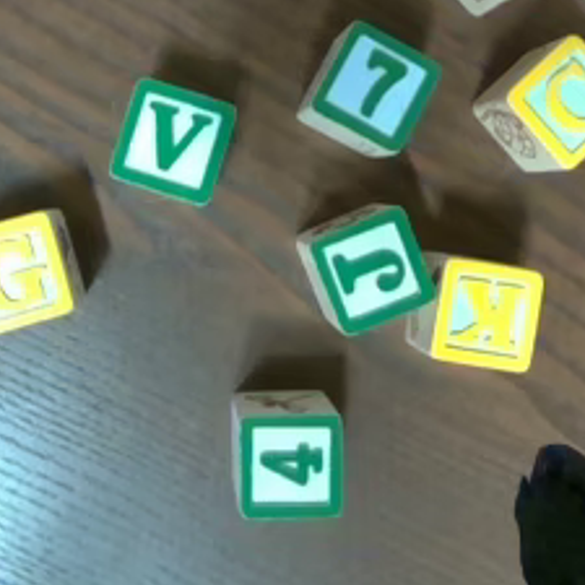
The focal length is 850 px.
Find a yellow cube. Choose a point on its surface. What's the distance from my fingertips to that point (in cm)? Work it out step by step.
Where the fingertips would meet: pixel (210, 495), depth ≈ 9.5 cm
Yellow cube: pixel (14, 256), depth ≈ 24.1 cm
Ahead = object depth - fingertip depth = 24.1 - 9.5 = 14.6 cm
Right of the fingertips ≈ -5.7 cm
Down from the fingertips ≈ -1.7 cm
Straight-line distance = √(ahead² + right² + down²) = √(14.6² + (-5.7)² + (-1.7)²) = 15.8 cm
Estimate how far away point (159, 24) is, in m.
0.273
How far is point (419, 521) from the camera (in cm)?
27.7
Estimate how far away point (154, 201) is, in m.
0.273
